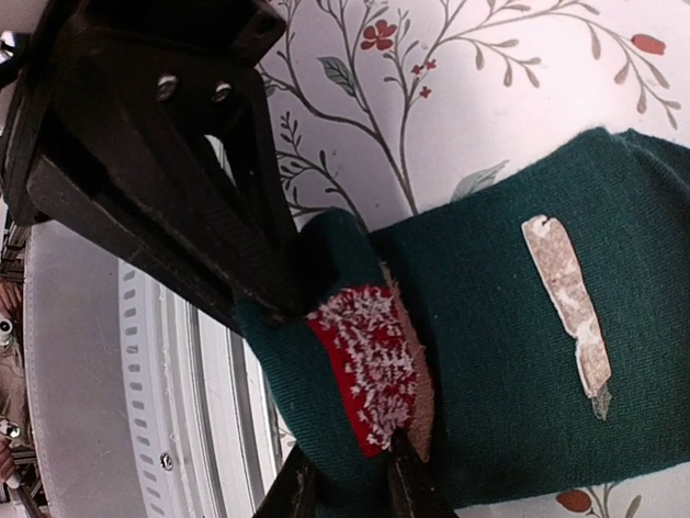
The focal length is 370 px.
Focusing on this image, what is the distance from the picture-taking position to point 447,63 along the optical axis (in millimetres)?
109

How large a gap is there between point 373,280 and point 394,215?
3.2 centimetres

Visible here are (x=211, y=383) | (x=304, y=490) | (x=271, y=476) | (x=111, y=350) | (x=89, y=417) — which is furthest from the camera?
(x=89, y=417)

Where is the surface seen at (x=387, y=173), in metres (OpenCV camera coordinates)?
(0.014, -0.027, 0.117)

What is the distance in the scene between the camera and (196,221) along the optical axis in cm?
7.1

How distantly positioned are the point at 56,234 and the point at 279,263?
1.282 feet

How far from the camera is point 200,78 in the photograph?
80 mm

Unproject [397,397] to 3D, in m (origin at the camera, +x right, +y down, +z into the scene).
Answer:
(0.012, 0.032, 0.081)

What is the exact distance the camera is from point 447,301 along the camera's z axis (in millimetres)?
95

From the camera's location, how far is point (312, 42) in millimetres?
143

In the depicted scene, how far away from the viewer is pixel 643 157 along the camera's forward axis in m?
0.07

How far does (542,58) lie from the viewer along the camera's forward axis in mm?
92

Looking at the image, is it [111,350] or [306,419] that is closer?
[306,419]

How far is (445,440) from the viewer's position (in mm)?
88

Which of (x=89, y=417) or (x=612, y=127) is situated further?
(x=89, y=417)

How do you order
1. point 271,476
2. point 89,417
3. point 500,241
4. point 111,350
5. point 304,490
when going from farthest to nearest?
1. point 89,417
2. point 111,350
3. point 271,476
4. point 500,241
5. point 304,490

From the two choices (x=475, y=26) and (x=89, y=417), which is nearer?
(x=475, y=26)

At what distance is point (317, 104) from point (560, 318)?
11.3 centimetres

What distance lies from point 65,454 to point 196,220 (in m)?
0.40

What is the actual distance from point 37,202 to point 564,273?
0.442ft

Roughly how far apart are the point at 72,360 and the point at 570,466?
35.0 centimetres

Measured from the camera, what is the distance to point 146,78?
0.204 feet

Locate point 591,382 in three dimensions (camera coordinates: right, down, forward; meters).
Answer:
(0.058, 0.029, 0.071)
